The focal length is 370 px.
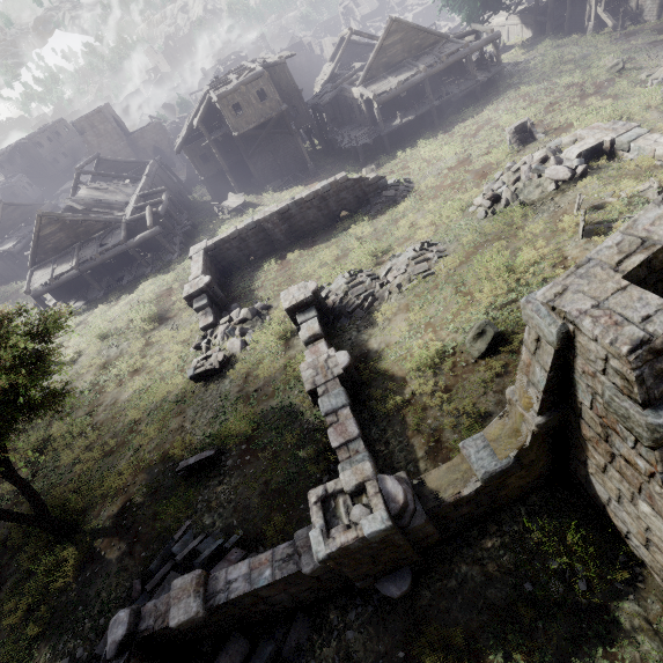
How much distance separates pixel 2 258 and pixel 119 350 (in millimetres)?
27267

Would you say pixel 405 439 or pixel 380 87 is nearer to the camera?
pixel 405 439

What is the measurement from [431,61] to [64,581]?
121ft

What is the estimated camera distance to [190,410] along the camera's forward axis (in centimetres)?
1496

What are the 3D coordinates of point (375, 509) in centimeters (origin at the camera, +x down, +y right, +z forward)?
(298, 74, 625)

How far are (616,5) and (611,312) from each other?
4485 centimetres

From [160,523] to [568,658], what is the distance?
10.4 meters

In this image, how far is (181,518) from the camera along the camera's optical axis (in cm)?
1109

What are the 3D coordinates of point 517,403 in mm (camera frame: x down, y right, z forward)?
(1190, 3108, 6102)

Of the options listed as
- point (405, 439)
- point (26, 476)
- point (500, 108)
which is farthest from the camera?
point (500, 108)

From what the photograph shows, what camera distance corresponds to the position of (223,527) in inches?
419

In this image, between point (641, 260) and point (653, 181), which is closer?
point (641, 260)

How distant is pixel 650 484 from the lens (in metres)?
4.59

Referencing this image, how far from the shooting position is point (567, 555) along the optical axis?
6.68m

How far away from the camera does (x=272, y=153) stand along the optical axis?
3513 centimetres

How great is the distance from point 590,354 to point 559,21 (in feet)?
159

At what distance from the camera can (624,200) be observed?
11.9 m

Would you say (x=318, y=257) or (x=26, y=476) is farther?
(x=318, y=257)

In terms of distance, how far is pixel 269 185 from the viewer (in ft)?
112

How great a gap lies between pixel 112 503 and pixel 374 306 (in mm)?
11810

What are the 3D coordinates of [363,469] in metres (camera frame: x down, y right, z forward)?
(2.58, 0.62, 7.01)

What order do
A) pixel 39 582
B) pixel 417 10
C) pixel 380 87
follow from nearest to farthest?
pixel 39 582 < pixel 380 87 < pixel 417 10

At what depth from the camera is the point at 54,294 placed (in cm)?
3150
